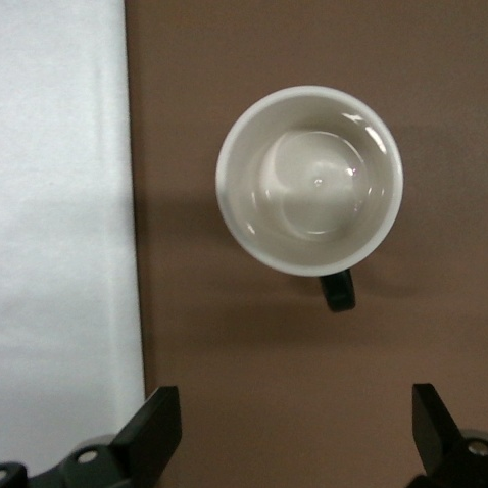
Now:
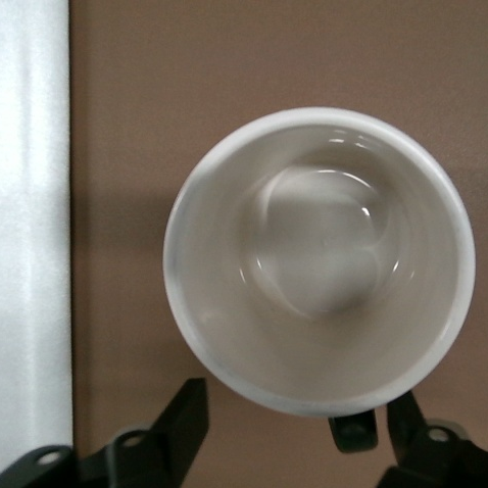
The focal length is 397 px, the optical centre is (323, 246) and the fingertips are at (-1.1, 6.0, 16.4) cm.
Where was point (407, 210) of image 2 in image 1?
[373, 159]
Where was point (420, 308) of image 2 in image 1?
[380, 215]
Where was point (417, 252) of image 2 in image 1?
[380, 184]
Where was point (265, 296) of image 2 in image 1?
[277, 224]
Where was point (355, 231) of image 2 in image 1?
[338, 175]
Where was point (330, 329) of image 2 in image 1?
[323, 244]
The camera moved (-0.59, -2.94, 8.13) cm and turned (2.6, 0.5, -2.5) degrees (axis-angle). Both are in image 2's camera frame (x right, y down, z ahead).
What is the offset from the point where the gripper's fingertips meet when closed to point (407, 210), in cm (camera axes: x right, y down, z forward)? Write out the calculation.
Same point in image 1: (373, 159)
Lens distortion: small
With the camera's turn undone = (373, 159) rotated by (-2.6, -0.5, 2.5) degrees = (372, 180)
Parallax in x = 372 − 407 = -35 px
Pixels from centre = 372 − 323 = 49 px
Depth = (focal length × move right − pixels from centre × move ahead) / parallax = (397 × (-0.59) − 49 × 8.13) / (-35) = (-234.23 − 398.37) / (-35) = -632.6 / (-35) = 18.1 cm
Right of the camera = (x − centre x) × depth / focal length = (407 − 323) × 18.1 / 397 = 3.8 cm
Down from the camera = (y − centre y) × depth / focal length = (210 − 246) × 18.1 / 397 = -1.6 cm
Offset = (right, down, depth) − fingertips = (3.8, -1.6, 18.1) − (-1.1, 6.0, 16.4) = (4.9, -7.6, 1.7) cm
If I closed now, would that point be between the fingertips? no
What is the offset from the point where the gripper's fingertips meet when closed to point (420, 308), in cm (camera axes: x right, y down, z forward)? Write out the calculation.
Same point in image 1: (380, 215)
Lens distortion: small
With the camera's turn undone = (380, 215) rotated by (-2.6, -0.5, 2.5) degrees = (377, 236)
Parallax in y = 236 − 308 = -72 px
Pixels from centre = 236 − 246 = -10 px
Depth = (focal length × move down − pixels from centre × move ahead) / parallax = (397 × (-2.94) − (-10) × 8.13) / (-72) = (-1167.18 − (-81.3)) / (-72) = -1085.88 / (-72) = 15.1 cm
Right of the camera = (x − centre x) × depth / focal length = (420 − 323) × 15.1 / 397 = 3.7 cm
Down from the camera = (y − centre y) × depth / focal length = (308 − 246) × 15.1 / 397 = 2.4 cm
Offset = (right, down, depth) − fingertips = (3.7, 2.4, 15.1) − (-1.1, 6.0, 16.4) = (4.8, -3.6, -1.3) cm
If I closed now, would that point be between the fingertips? no
